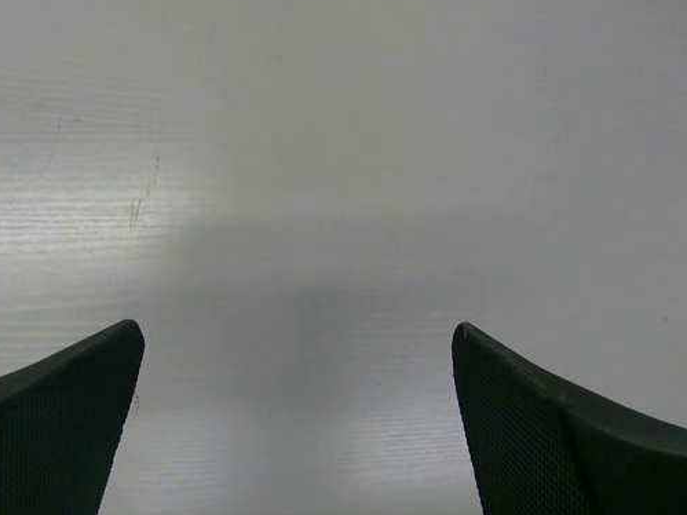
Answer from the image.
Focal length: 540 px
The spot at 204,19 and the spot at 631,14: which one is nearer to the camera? the spot at 204,19
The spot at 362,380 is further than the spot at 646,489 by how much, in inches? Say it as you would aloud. eleven inches
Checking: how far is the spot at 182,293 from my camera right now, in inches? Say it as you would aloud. twelve inches
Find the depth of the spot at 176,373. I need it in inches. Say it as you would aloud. twelve inches
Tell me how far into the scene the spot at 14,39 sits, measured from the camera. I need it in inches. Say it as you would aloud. eleven inches
